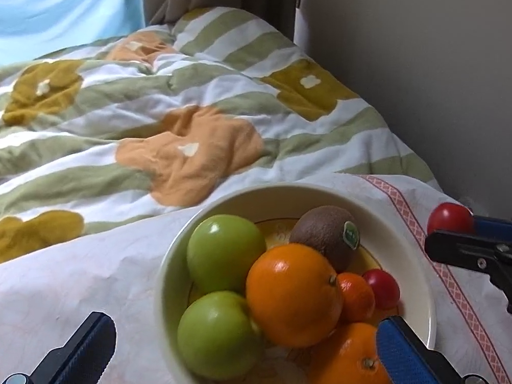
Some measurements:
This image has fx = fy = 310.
### What camera-frame translation would place the bowl @ column 267, row 201 exactly where the big orange @ column 292, row 291 is (left/right, up/down, forward/back)? Use cm. A rough figure will do.
right: 1 / down: 5 / back: 10

### To bring the red tomato @ column 386, row 289 to the big orange @ column 292, row 291, is the motion to the right or to the left in the image?
left

### To reach the red tomato @ column 386, row 289 in this image, which way should the bowl @ column 267, row 201 go vertically?
down

### Quick check: is the big orange @ column 292, row 291 too wide for fingers that open to 8.4 cm?
No.

